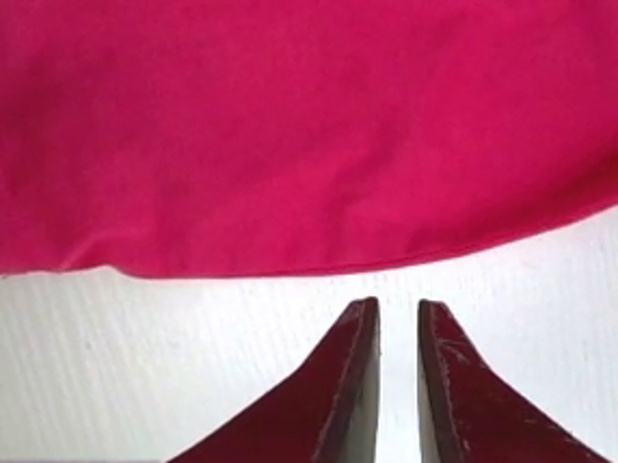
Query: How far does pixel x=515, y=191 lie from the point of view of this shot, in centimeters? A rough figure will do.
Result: Its depth is about 37 centimeters.
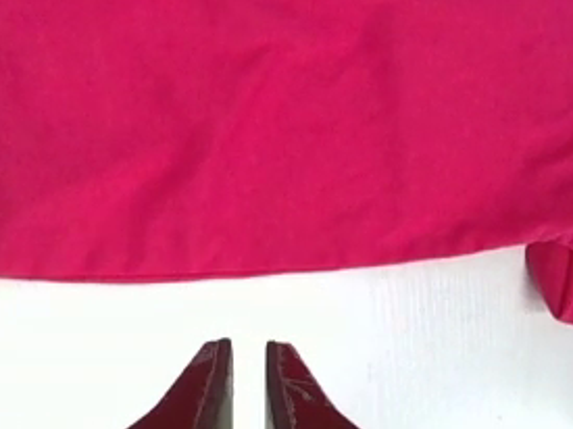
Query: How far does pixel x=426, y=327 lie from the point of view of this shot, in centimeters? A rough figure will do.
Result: Its depth is about 44 centimeters.
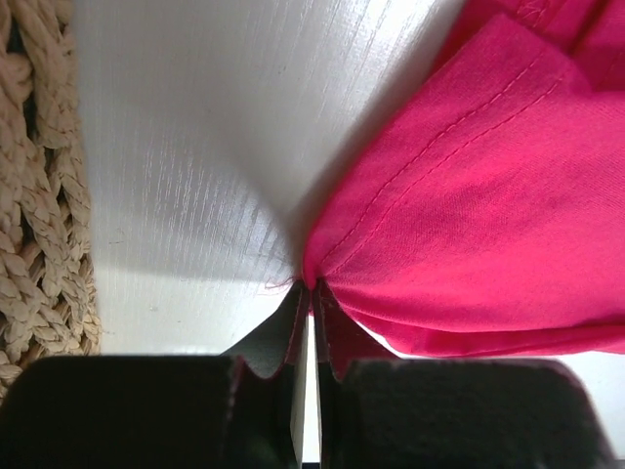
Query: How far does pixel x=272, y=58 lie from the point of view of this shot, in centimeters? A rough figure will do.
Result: Its depth is about 9 centimeters.
